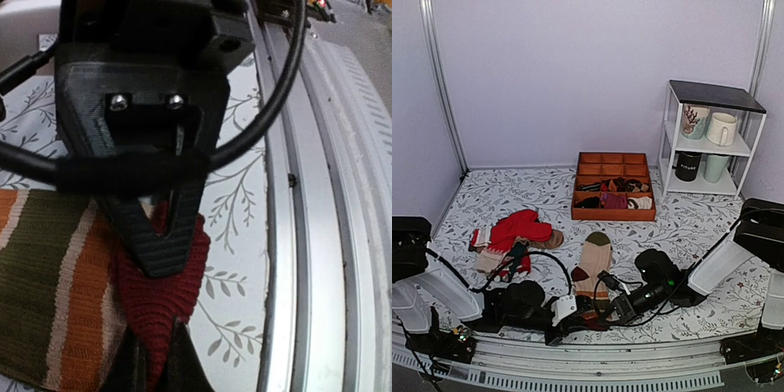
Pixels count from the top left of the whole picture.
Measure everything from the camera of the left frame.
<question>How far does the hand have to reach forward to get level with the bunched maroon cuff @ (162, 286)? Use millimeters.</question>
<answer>Approx. 10 millimeters.</answer>
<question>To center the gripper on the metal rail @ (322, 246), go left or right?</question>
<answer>Right.</answer>
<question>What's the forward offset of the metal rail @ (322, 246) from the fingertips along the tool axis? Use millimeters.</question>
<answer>Approx. 37 millimeters.</answer>
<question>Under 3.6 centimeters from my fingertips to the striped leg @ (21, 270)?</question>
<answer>No.</answer>
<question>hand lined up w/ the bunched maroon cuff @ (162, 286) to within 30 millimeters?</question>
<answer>Yes.</answer>
